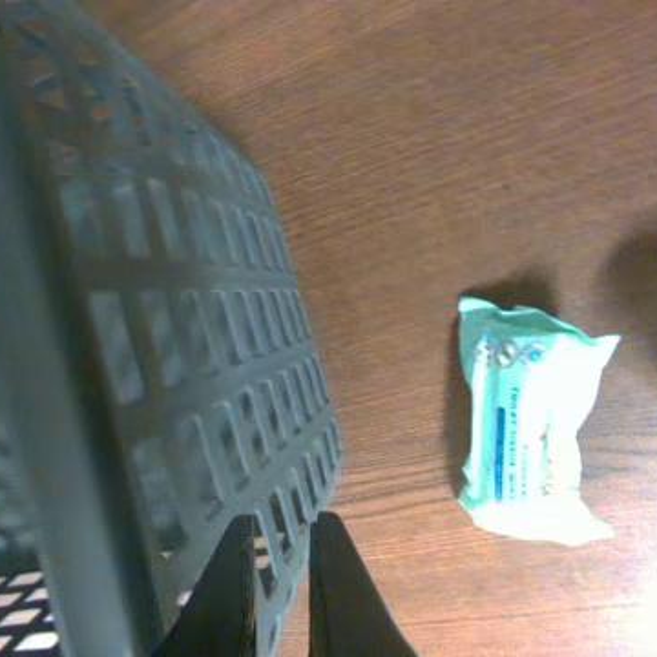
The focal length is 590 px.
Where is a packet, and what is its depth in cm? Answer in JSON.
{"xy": [535, 362], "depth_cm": 28.9}
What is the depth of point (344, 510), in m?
0.368
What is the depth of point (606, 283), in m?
0.313
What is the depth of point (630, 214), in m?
0.307
